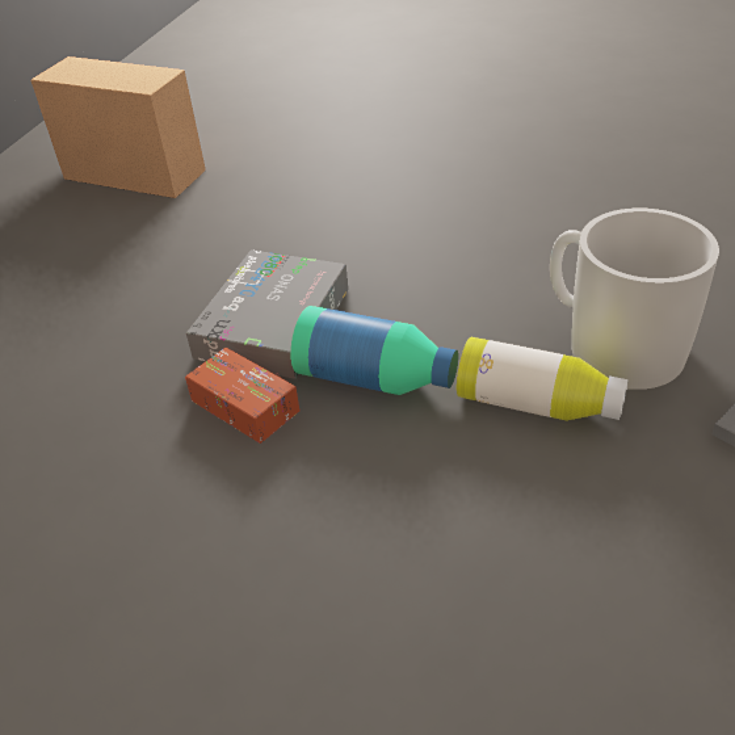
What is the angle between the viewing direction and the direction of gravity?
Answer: 48 degrees.
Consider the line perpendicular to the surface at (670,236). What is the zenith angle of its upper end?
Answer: 90 degrees.
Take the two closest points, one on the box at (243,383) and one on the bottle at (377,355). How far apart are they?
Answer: 1.8 centimetres.
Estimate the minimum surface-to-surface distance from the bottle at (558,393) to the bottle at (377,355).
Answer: 0.7 centimetres.
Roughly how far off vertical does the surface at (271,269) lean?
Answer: 90 degrees.
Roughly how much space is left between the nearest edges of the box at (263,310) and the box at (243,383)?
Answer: 0.6 centimetres.
